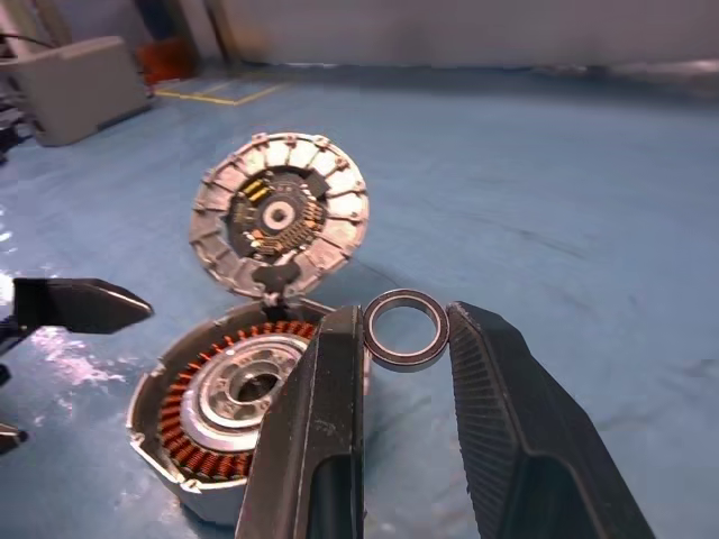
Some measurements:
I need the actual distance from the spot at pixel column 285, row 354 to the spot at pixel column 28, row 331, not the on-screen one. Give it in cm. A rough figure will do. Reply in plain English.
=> A straight line from the spot at pixel column 285, row 354 to the spot at pixel column 28, row 331 would be 14 cm long.
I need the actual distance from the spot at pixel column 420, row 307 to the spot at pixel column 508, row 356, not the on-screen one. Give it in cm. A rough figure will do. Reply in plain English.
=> A straight line from the spot at pixel column 420, row 307 to the spot at pixel column 508, row 356 would be 3 cm long.
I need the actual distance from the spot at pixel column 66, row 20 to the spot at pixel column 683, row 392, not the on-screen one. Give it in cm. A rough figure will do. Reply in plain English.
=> A straight line from the spot at pixel column 66, row 20 to the spot at pixel column 683, row 392 would be 128 cm long.
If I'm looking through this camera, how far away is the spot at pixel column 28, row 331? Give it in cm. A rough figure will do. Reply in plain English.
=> The distance from the camera to the spot at pixel column 28, row 331 is 22 cm.
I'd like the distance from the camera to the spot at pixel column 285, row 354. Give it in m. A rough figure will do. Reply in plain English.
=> The spot at pixel column 285, row 354 lies at roughly 0.19 m from the camera.
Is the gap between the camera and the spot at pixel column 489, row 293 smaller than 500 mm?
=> Yes
